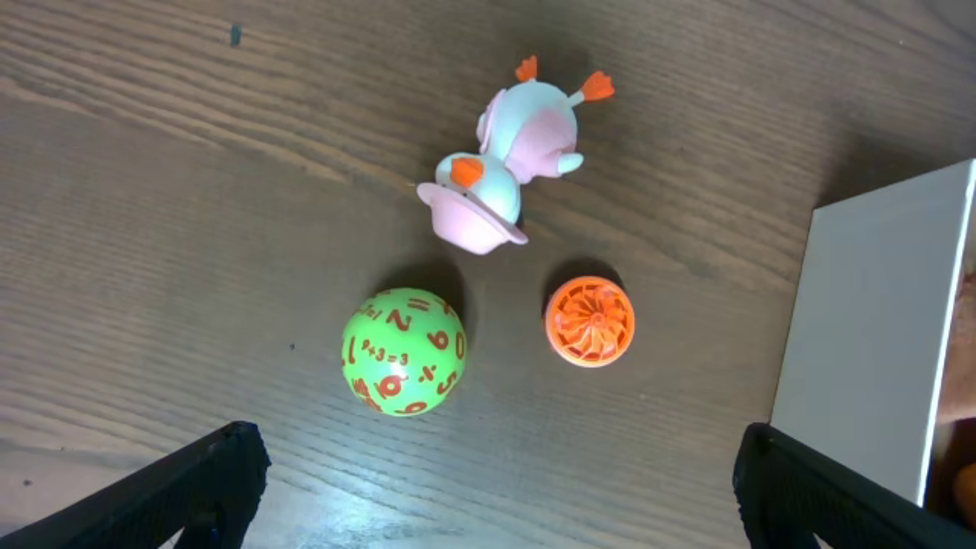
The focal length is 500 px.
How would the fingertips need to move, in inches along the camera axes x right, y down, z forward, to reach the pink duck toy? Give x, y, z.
0.8, -4.6, 6.8
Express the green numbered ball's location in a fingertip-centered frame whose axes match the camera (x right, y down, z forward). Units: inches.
-1.6, -0.1, 5.4
